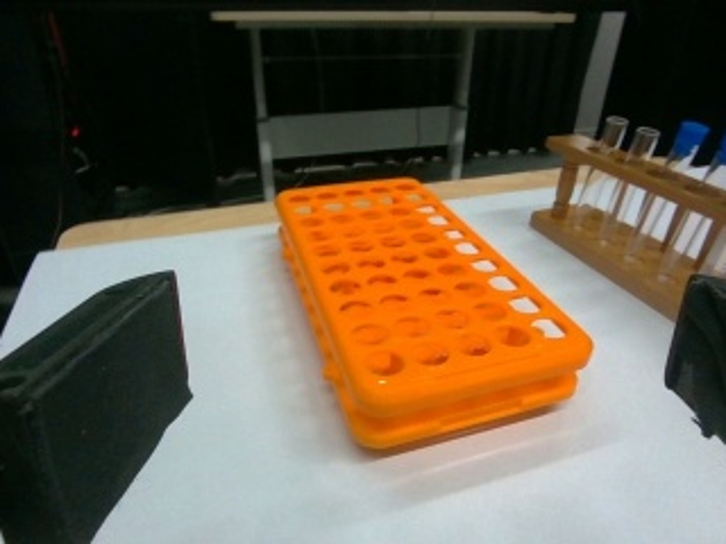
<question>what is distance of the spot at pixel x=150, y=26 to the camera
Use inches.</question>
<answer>60</answer>
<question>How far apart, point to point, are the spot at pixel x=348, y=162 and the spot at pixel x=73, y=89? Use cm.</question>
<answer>114</answer>
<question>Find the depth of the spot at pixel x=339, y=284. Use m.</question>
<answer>0.29</answer>
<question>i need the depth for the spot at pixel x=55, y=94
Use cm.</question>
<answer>124</answer>
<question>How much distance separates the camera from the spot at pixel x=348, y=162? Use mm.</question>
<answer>2376</answer>
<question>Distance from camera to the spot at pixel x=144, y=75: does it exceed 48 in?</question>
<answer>Yep.</answer>
